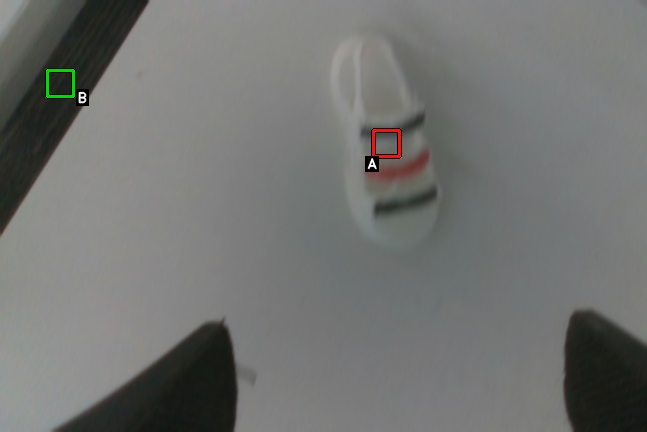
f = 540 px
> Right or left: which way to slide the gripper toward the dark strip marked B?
Left
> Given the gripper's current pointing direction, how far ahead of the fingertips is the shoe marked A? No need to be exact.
0.23m
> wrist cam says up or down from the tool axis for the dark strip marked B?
Up
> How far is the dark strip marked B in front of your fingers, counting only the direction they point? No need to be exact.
0.23m
